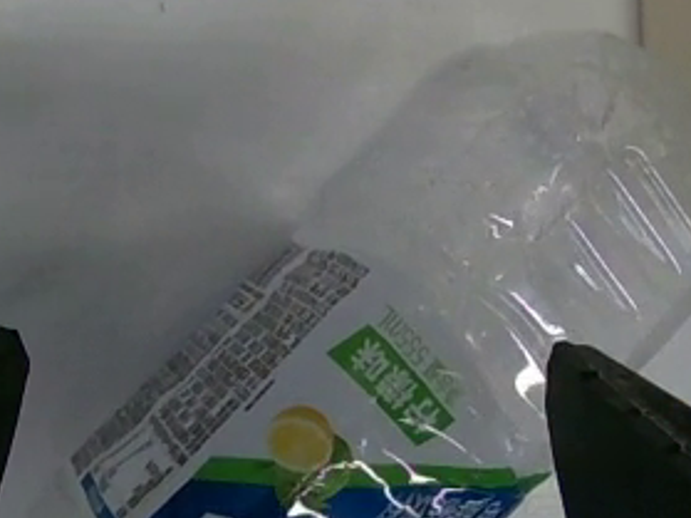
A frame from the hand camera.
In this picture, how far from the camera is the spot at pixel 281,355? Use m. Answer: approx. 0.175 metres
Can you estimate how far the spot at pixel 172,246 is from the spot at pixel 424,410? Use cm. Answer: approx. 7.5 centimetres
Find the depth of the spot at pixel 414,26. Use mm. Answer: approx. 234 millimetres
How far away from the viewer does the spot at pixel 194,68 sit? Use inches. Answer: approx. 8.4 inches
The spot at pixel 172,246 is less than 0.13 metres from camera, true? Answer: no
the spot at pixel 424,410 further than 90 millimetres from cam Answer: yes
